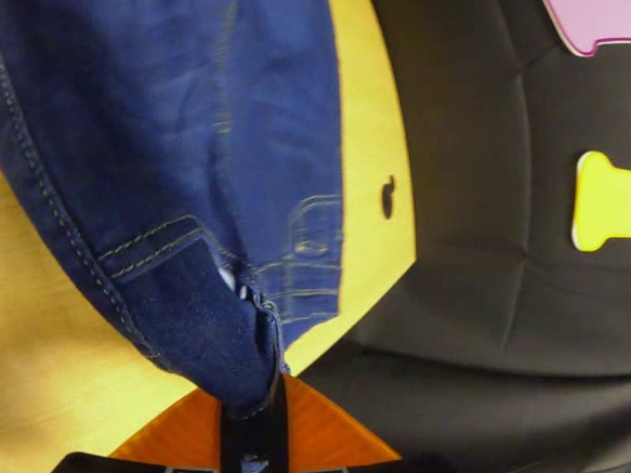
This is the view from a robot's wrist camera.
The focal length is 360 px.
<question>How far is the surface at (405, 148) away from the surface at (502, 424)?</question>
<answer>55 cm</answer>
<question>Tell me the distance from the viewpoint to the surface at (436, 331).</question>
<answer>58 cm</answer>
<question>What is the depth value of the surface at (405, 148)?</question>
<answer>52 cm</answer>
